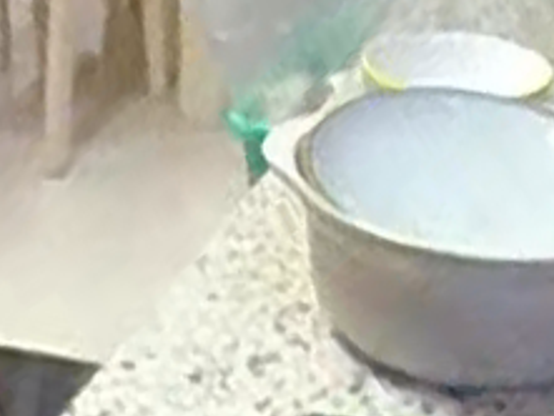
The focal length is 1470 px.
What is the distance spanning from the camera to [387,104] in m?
0.882

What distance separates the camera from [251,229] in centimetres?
90.9

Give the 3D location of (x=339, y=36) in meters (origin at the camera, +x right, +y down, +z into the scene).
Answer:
(0.056, -0.153, 1.316)

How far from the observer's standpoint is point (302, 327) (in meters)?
0.804

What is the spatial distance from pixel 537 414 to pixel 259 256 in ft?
0.719

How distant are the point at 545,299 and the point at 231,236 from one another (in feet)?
0.737

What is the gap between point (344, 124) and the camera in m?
0.873

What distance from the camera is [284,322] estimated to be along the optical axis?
814 millimetres

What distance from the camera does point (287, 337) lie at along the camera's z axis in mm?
801

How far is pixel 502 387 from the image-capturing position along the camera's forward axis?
2.450 feet

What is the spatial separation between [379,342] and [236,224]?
0.166 m

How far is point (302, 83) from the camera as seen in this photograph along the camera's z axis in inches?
52.74

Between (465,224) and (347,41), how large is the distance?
51.5 centimetres

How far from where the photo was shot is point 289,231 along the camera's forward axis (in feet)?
2.882

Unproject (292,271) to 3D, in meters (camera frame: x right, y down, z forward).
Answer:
(0.009, 0.037, 0.848)

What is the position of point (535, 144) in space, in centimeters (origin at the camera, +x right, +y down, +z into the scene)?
(14.5, -3.6, 81.7)

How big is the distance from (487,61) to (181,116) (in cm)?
195.7
